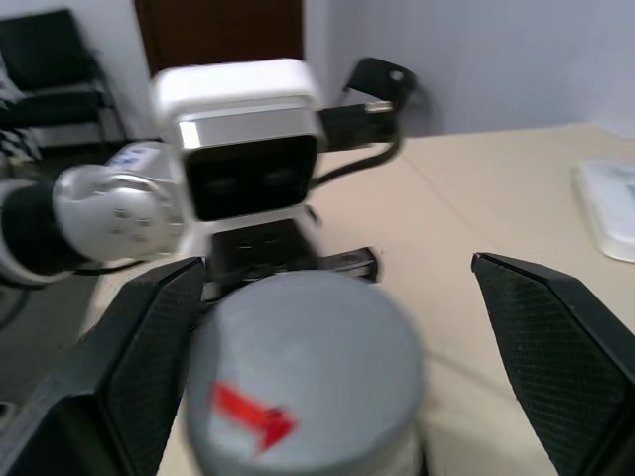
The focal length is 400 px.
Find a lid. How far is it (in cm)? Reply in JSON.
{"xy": [304, 392], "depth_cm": 7.3}
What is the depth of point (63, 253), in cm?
22.8
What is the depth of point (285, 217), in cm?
15.4
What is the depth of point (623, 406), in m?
0.056
